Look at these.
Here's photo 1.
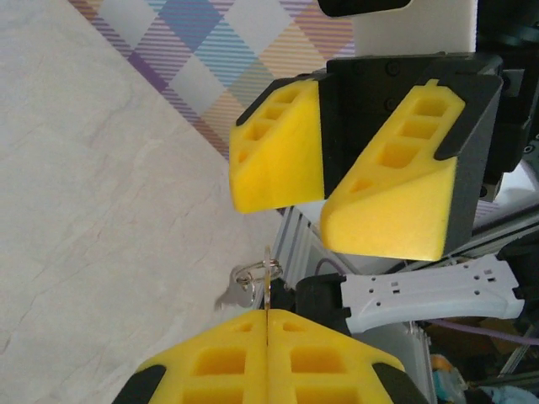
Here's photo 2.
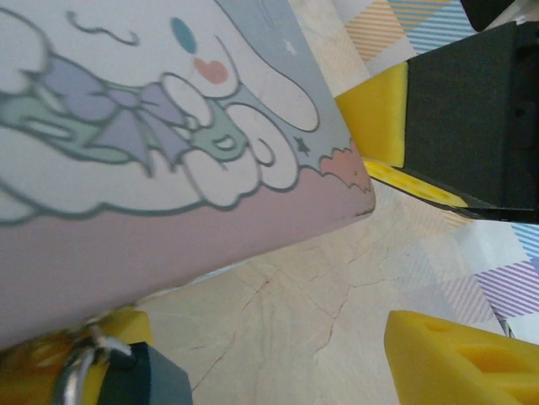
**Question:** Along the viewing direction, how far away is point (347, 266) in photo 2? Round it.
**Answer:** 9 inches, roughly.

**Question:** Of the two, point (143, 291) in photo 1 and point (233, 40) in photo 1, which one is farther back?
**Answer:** Point (233, 40) in photo 1 is deeper.

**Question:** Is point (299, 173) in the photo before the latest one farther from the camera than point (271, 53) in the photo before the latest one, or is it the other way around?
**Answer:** Point (271, 53) in the photo before the latest one lies farther out.

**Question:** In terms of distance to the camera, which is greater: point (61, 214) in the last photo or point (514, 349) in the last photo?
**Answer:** Point (514, 349) in the last photo is further.

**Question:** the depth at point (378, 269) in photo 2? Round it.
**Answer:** I'd say 11 inches.

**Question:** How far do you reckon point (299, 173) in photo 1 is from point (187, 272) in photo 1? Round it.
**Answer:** ~14 inches

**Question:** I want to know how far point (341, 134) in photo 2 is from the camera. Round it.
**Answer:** 4 inches, roughly.

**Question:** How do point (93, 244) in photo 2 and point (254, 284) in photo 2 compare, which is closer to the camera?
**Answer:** Point (93, 244) in photo 2, it seems.

